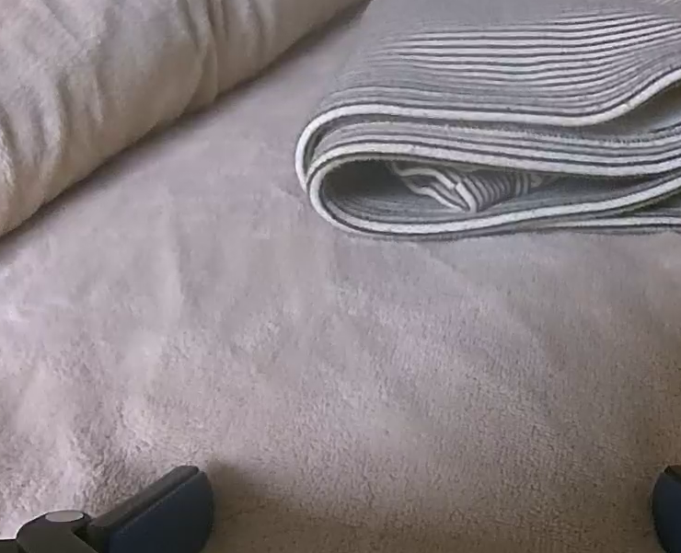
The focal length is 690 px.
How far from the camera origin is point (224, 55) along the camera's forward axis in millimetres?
360

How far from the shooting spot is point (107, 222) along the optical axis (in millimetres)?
265

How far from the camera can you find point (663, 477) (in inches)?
4.84

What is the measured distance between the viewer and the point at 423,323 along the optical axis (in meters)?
0.19

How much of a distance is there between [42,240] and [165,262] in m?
0.07

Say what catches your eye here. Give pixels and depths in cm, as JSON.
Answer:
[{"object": "folded striped garment", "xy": [520, 116], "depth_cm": 21.2}, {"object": "beige bed cover", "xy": [520, 365], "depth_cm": 17.2}, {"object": "rolled duvet", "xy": [14, 51], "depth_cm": 25.7}]

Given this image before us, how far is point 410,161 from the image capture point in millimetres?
234

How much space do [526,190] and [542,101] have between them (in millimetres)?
31

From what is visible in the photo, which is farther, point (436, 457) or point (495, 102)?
point (495, 102)

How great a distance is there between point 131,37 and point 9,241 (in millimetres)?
107

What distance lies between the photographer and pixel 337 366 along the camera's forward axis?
0.18 m

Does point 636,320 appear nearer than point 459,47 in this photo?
Yes

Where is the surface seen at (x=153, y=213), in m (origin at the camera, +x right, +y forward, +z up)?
(-0.074, 0.264, 0.025)

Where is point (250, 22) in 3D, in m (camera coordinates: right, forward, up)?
(-0.053, 0.374, 0.144)

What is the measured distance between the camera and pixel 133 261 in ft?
0.77

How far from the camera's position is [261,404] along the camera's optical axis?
169mm

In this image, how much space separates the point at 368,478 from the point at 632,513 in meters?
0.06

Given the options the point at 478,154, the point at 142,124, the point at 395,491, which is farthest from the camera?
the point at 142,124
